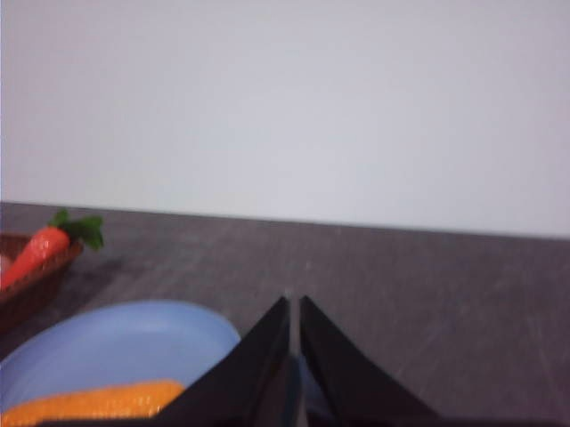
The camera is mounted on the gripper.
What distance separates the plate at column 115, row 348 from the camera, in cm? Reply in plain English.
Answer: Somewhere near 39.0cm.
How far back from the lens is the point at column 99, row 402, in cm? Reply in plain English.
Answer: Maybe 27.2cm.
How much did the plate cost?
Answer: The photo can't show what the plate cost.
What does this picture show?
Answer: A dark surface against a plain pale background holds a blue plate with an orange item on it, with a brown container holding a red item with a green top at the left and dark gripper fingers at the bottom.
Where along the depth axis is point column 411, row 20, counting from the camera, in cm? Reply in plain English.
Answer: About 61.1cm from the camera.
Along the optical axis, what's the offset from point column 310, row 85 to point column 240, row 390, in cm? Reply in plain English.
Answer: Just about -59.9cm.
